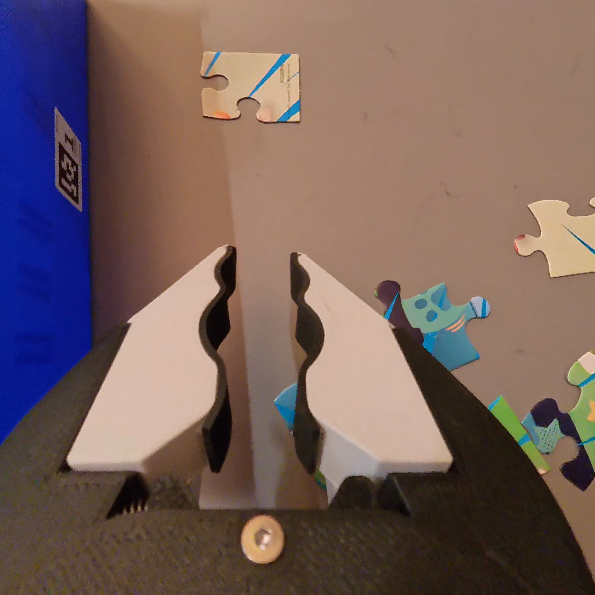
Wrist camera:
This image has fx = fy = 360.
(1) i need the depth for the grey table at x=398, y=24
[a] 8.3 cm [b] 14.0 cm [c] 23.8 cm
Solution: [c]
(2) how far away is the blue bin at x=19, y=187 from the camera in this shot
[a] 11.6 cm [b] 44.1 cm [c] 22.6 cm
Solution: [a]
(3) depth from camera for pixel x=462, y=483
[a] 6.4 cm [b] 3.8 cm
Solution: [a]
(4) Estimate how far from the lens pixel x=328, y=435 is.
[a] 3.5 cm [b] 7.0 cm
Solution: [b]
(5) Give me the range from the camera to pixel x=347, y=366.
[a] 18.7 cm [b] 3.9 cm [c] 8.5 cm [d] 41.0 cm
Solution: [c]
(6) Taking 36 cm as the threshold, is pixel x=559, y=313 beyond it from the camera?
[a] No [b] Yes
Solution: [a]
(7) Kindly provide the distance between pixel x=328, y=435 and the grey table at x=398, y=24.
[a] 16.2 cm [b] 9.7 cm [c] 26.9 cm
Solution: [c]
